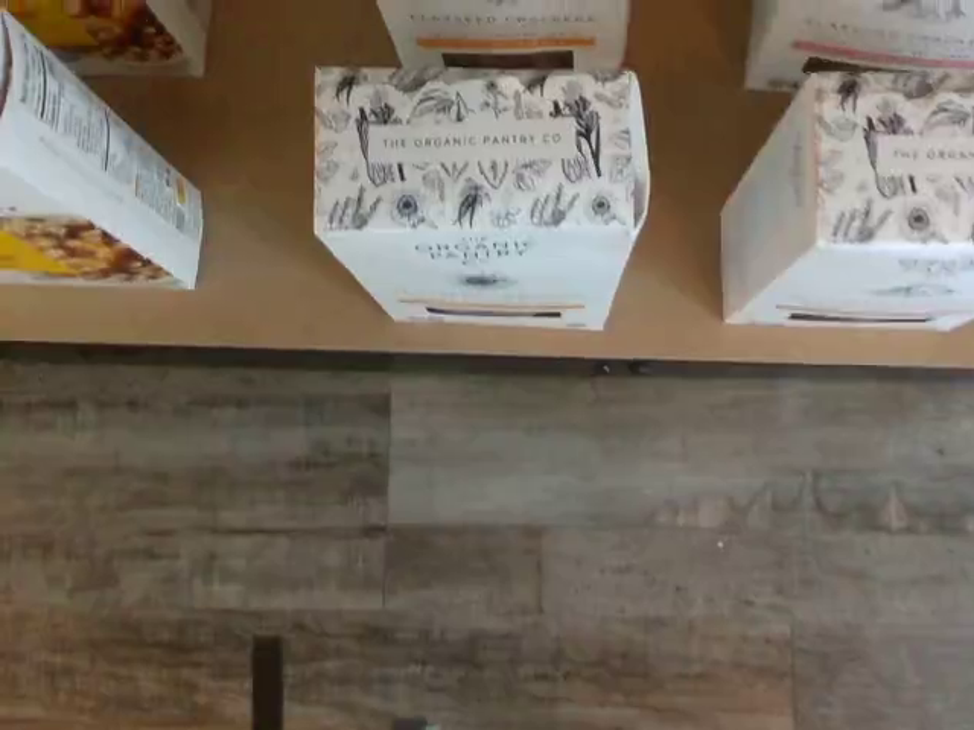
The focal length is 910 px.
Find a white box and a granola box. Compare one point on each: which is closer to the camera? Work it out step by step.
White box: pixel (481, 196), depth: about 33.6 cm
Granola box: pixel (96, 212), depth: about 40.5 cm
Depths: 33.6 < 40.5
Closer: white box
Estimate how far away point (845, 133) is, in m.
0.33
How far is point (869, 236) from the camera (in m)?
0.33
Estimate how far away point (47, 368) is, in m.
0.60
